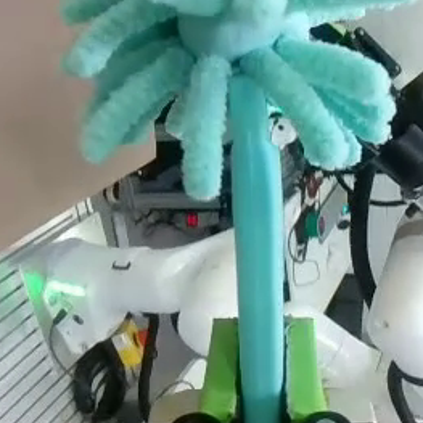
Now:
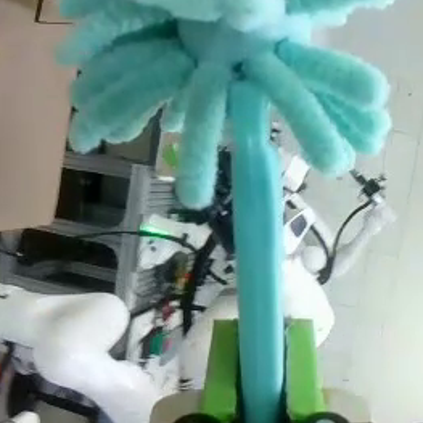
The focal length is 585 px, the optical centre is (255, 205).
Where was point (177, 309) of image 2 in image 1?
[322, 179]
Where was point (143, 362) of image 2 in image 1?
[302, 249]
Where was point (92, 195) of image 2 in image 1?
hidden
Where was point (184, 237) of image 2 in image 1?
hidden
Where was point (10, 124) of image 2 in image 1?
[65, 67]
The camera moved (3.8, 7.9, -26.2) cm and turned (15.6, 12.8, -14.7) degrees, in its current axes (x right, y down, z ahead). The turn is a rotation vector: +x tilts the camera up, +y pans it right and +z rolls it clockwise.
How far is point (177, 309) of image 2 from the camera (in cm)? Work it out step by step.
Same point in image 1: (322, 179)
Lens distortion: small
With the camera's turn undone = (322, 179) rotated by (-15.6, -12.8, 14.7) degrees = (175, 341)
Disparity in y = 341 - 309 = 32 px
Pixels from centre = 341 - 205 = 136 px
Depth = (focal length * move down - pixels from centre * move ahead) / disparity = (585 * 7.9 - 136 * (-26.2)) / 32 = (4621.5 - (-3563.2)) / 32 = 8184.7 / 32 = 255.8 cm
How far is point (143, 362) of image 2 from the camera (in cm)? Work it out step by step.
Same point in image 1: (302, 249)
Lens distortion: too large to triangulate
Estimated depth ~ 222.2 cm
